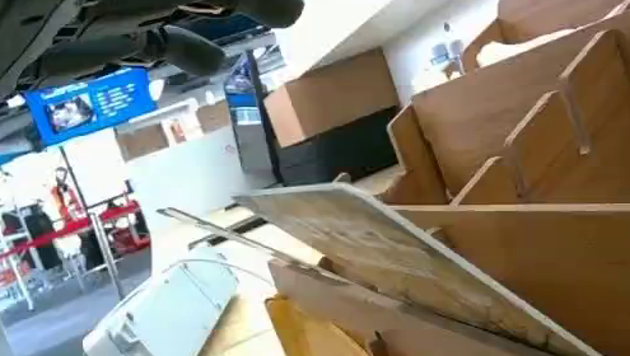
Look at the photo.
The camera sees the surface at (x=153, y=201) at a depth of 153.3 cm.
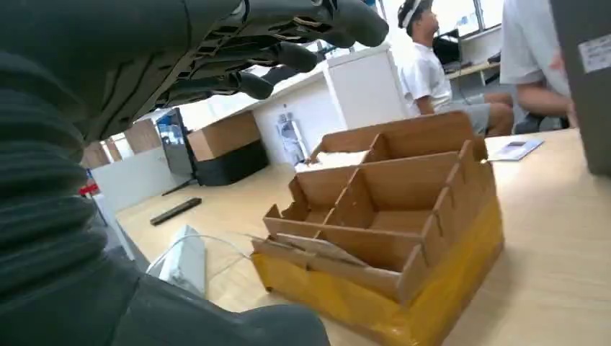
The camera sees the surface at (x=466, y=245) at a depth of 24.0 cm.
